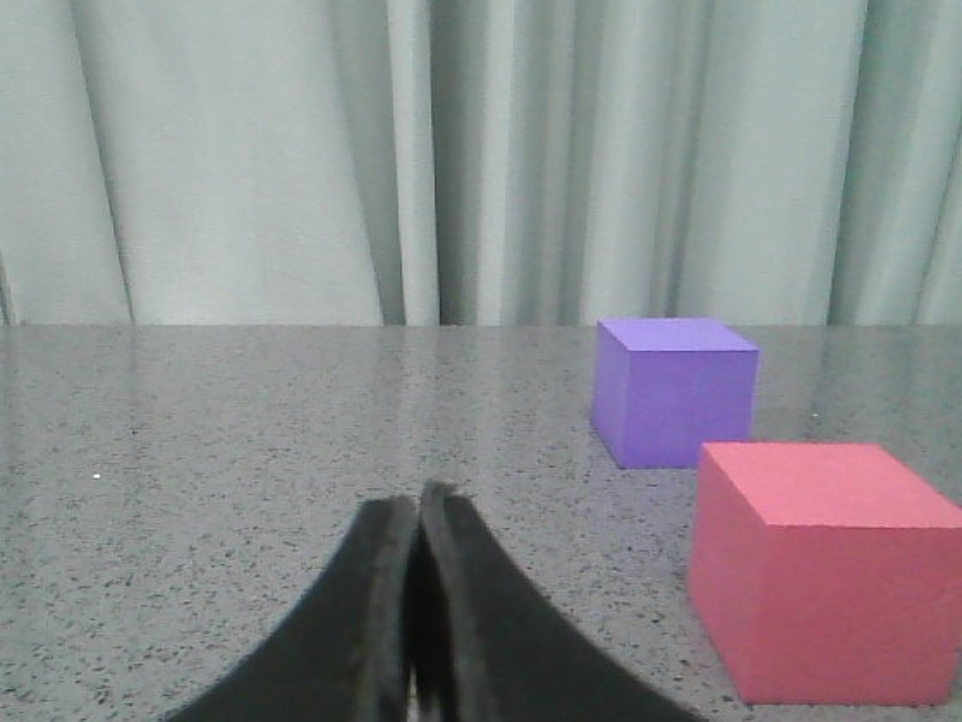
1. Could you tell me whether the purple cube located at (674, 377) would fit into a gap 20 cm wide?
yes
